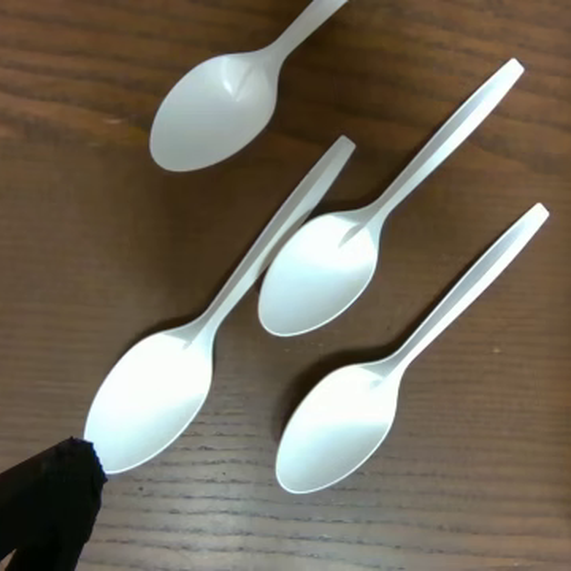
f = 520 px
Q1. From the camera's view, which side of the gripper is the thin white utensil handle at 509,245 not on, right or left?
A1. Left

Q2. From which side of the photo should a sideways-moving cover start so that the spoon at 325,260 stays visible longer than the thin white utensil handle at 509,245, right or left?
A2. Right

